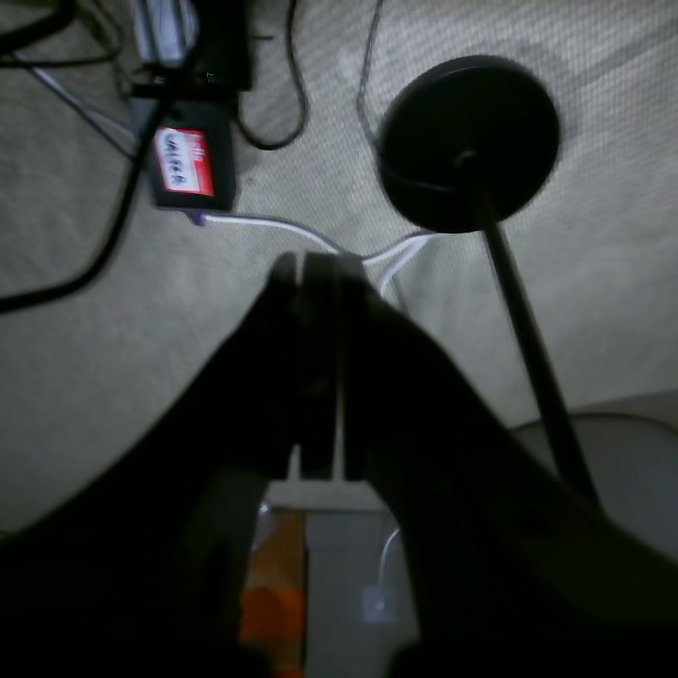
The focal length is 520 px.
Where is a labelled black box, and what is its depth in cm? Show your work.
Location: (190, 164)
Edge pixels: (186, 99), (186, 210)
Size in the image = 210 - 99 = 111 px
Real size ≈ 12.2 cm
Distance from the camera = focal length · real size / size in the image = 520 · 12.2 / 111 = 57.2 cm
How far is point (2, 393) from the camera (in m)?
1.018
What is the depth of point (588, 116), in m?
0.600
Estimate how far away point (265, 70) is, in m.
0.559
